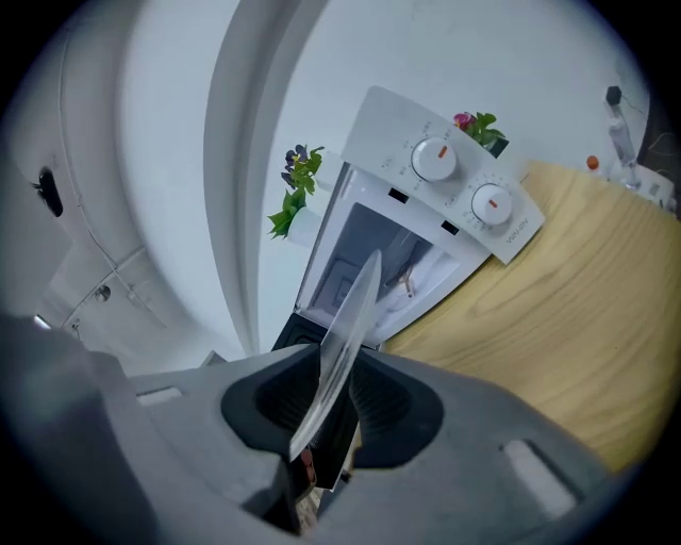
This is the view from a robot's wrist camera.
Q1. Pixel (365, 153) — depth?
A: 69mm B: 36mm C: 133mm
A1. C

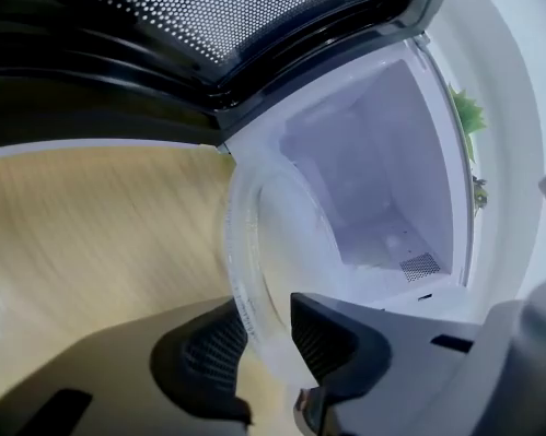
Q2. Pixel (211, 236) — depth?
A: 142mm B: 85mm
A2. A

